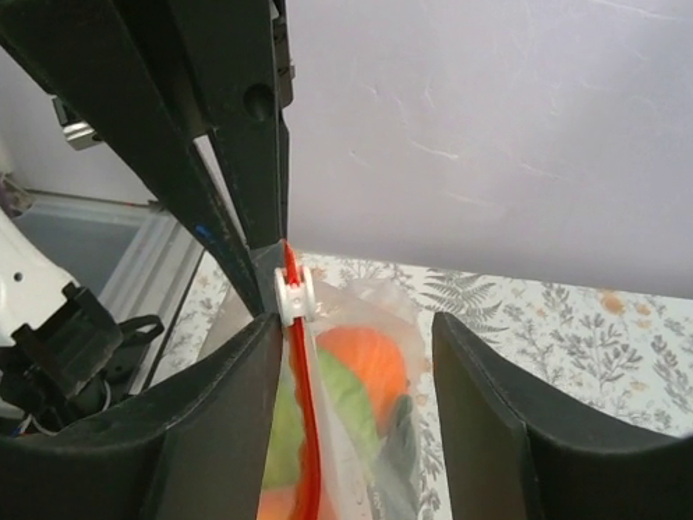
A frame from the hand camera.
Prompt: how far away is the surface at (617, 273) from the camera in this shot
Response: 722 millimeters

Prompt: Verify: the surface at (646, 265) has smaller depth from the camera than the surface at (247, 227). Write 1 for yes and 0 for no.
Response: 0

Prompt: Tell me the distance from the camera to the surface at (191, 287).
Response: 641 millimeters

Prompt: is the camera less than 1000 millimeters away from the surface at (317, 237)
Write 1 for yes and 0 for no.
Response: 1

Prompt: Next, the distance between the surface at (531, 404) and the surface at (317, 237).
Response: 660 millimeters

